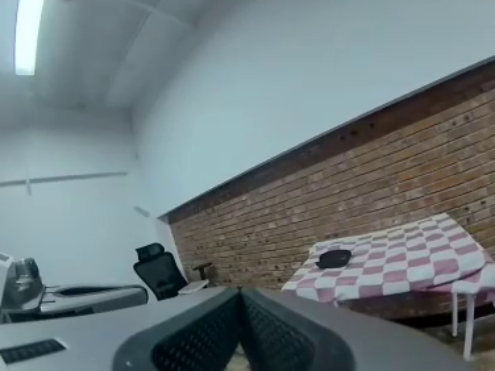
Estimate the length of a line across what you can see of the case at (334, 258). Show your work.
Actual size ≈ 14.9 cm
Edge pixels: (318, 260), (350, 257)
Size in pixels = √((350 - 318)² + (260 - 257)²) = 32 px
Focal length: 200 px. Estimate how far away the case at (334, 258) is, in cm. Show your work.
Distance = focal length · actual size / size in pixels = 200 · 14.9 / 32 = 93.1 cm
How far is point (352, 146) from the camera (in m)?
1.136
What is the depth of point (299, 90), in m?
1.160
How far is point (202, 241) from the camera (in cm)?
218.0
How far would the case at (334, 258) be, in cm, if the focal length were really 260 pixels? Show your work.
Distance = focal length · actual size / size in pixels = 260 · 14.9 / 32 = 121.1 cm
